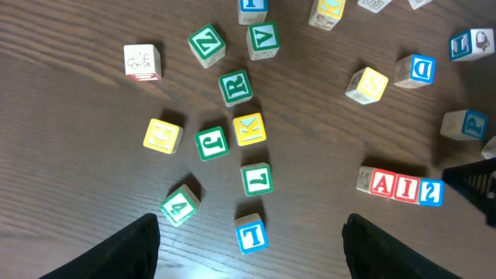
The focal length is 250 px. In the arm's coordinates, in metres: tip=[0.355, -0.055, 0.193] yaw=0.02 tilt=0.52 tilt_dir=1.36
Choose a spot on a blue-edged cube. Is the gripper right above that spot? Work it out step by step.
Blue-edged cube: pixel (250, 229)
Spot straight below the gripper: (226, 176)
Gap right in the picture ≈ 0.024 m
Gap up in the picture ≈ -0.052 m
Picture right, in the arm's axes = (cos(yaw), sin(yaw)) = (cos(0.02), sin(0.02)) = (1.000, 0.020)
Picture up, in the arm's axes = (-sin(yaw), cos(yaw)) = (-0.020, 1.000)
Move = gap right * picture right + gap up * picture up = 0.024 * (1.000, 0.020) + (-0.052) * (-0.020, 1.000) = (0.025, -0.052) m
New position = tip + move = (0.355, -0.055) + (0.025, -0.052) = (0.380, -0.107) m
Distance to move = sqrt(0.025^2 + (-0.052)^2) = 0.058 m
Lined up (within 0.02 m)? 0.058 >= 0.02, so no
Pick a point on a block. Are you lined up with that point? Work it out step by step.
Block: pixel (207, 46)
Spot straight below the gripper: (226, 176)
Gap right in the picture ≈ -0.024 m
Gap up in the picture ≈ 0.141 m
Picture right, in the arm's axes = (cos(yaw), sin(yaw)) = (cos(0.02), sin(0.02)) = (1.000, 0.020)
Picture up, in the arm's axes = (-sin(yaw), cos(yaw)) = (-0.020, 1.000)
Move = gap right * picture right + gap up * picture up = -0.024 * (1.000, 0.020) + 0.141 * (-0.020, 1.000) = (-0.027, 0.141) m
New position = tip + move = (0.355, -0.055) + (-0.027, 0.141) = (0.328, 0.086) m
Distance to move = sqrt((-0.027)^2 + 0.141^2) = 0.144 m
Lined up (within 0.02 m)? 0.144 >= 0.02, so no
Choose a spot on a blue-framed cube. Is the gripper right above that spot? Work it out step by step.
Blue-framed cube: pixel (431, 194)
Spot straight below the gripper: (226, 176)
Gap right in the picture ≈ 0.234 m
Gap up in the picture ≈ -0.020 m
Picture right, in the arm's axes = (cos(yaw), sin(yaw)) = (cos(0.02), sin(0.02)) = (1.000, 0.020)
Picture up, in the arm's axes = (-sin(yaw), cos(yaw)) = (-0.020, 1.000)
Move = gap right * picture right + gap up * picture up = 0.234 * (1.000, 0.020) + (-0.020) * (-0.020, 1.000) = (0.234, -0.015) m
New position = tip + move = (0.355, -0.055) + (0.234, -0.015) = (0.589, -0.070) m
Distance to move = sqrt(0.234^2 + (-0.015)^2) = 0.234 m
Lined up (within 0.02 m)? 0.234 >= 0.02, so no
